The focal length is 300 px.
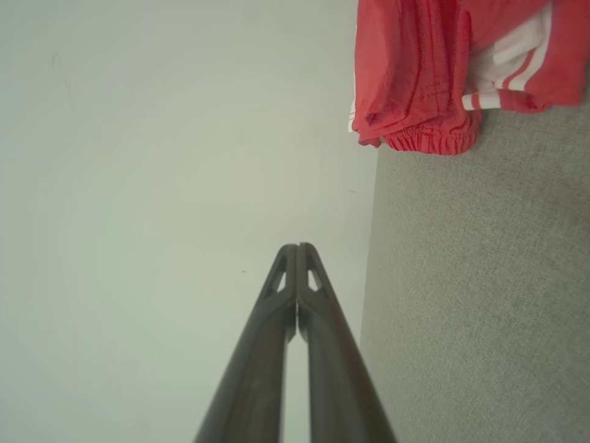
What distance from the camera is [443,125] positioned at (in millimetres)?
181

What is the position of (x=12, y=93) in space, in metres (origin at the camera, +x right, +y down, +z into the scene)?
(-0.463, -0.209, 0.511)

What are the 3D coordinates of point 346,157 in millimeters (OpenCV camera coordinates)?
(99, -121, 579)

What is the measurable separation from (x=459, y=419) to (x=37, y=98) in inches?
28.59

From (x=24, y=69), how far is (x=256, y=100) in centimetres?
37.1

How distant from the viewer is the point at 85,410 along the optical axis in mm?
817

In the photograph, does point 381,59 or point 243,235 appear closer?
point 381,59

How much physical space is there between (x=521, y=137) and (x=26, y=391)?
115.4 cm

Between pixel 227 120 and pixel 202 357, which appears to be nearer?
pixel 227 120

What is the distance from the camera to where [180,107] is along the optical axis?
550mm

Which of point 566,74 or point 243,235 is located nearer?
point 566,74

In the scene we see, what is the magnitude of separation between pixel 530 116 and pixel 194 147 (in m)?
0.527

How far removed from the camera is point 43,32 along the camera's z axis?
1.597 feet

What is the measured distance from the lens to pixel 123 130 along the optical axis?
559 mm

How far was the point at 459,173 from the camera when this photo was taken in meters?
0.216

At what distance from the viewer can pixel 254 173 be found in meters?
0.593

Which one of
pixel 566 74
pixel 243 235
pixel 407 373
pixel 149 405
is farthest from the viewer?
pixel 149 405

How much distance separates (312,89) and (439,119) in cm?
39.5

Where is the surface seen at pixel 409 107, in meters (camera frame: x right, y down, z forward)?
(0.064, -0.063, 0.170)

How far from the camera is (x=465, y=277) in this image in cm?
20.4

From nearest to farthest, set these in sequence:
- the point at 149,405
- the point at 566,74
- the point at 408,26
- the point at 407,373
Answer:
the point at 566,74, the point at 408,26, the point at 407,373, the point at 149,405

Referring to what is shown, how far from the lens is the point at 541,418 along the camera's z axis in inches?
5.55

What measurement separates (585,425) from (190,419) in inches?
37.28
